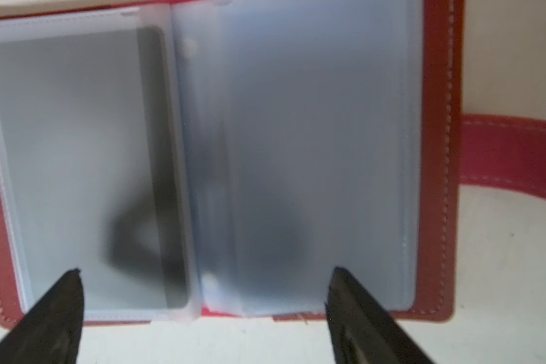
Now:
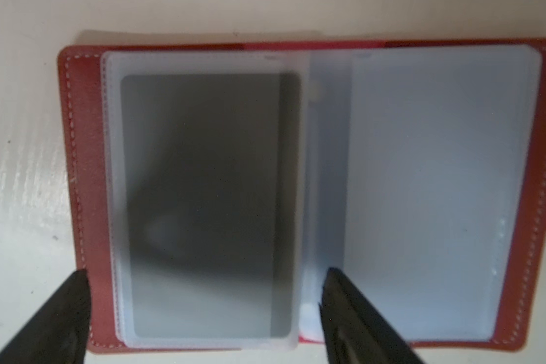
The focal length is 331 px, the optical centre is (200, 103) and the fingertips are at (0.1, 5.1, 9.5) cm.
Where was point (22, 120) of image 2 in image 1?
out of view
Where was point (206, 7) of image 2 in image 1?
out of view
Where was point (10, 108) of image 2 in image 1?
out of view
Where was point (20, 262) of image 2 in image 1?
out of view
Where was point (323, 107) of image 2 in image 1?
[198, 63]
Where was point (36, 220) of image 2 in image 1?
out of view
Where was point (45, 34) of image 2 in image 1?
out of view
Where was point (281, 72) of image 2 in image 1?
[139, 27]
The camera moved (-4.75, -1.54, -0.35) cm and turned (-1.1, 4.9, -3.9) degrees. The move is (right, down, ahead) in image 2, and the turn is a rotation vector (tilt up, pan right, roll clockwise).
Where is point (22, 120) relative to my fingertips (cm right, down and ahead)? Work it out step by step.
Match in image 1: out of view, so can't triangulate
Depth ≈ 11.1 cm
Right of the camera = (x - centre x) * depth / focal length = (22 - 200) * 11.1 / 331 = -6.0 cm
Down from the camera = (y - centre y) * depth / focal length = (120 - 103) * 11.1 / 331 = 0.6 cm
From the fingertips = (right, down, depth) - fingertips = (-6.0, 0.6, 11.1) - (0.1, 5.1, 9.5) = (-6.1, -4.5, 1.6) cm
If I closed now, would that point be between the fingertips? no
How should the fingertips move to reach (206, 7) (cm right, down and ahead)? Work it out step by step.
Match in image 1: out of view, so can't triangulate
Depth ≈ 10.6 cm
Right of the camera ≈ 0.2 cm
Down from the camera ≈ -2.9 cm
From the fingertips = (right, down, depth) - fingertips = (0.2, -2.9, 10.6) - (0.1, 5.1, 9.5) = (0.1, -8.0, 1.1) cm
If I closed now, would that point be between the fingertips? no
